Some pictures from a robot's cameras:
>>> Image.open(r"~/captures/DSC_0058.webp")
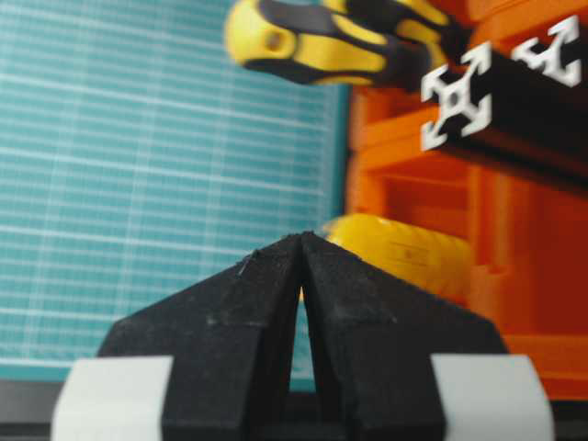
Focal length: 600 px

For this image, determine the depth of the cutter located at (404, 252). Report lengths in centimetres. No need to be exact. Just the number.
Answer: 23
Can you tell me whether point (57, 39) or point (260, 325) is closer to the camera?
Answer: point (260, 325)
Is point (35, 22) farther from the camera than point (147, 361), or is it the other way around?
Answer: point (35, 22)
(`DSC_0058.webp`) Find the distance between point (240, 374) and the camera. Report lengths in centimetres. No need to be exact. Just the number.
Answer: 8
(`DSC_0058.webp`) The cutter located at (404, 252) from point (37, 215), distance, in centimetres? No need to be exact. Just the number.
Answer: 24
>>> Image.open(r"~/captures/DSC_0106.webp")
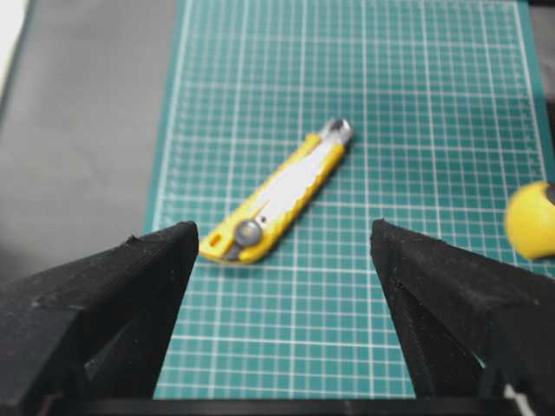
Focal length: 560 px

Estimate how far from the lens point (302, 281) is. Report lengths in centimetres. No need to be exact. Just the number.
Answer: 37
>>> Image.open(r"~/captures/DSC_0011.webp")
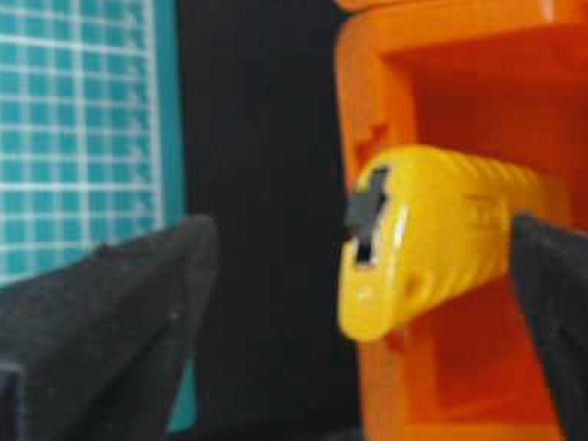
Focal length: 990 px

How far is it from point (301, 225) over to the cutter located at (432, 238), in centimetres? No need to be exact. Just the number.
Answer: 20
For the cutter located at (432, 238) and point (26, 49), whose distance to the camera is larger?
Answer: point (26, 49)
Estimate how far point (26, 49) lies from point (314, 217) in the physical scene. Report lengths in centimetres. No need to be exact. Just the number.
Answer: 13
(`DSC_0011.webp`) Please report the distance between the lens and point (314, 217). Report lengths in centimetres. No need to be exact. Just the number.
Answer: 39
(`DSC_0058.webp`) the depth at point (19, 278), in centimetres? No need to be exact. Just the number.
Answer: 35
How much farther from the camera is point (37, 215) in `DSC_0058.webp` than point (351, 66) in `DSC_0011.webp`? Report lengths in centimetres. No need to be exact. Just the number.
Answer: 15
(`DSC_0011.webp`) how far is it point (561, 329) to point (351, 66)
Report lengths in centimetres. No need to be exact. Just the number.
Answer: 10
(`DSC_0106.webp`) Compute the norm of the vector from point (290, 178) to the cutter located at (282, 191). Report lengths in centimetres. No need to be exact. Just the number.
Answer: 1
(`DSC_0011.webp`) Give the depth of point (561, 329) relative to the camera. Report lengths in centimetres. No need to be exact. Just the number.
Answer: 13
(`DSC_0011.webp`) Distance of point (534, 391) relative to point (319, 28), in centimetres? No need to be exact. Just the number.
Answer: 20
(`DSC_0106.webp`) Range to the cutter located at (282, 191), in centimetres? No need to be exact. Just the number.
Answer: 38
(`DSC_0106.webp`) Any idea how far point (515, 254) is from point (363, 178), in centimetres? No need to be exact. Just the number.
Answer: 11
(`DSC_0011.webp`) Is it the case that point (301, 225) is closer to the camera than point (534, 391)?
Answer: no
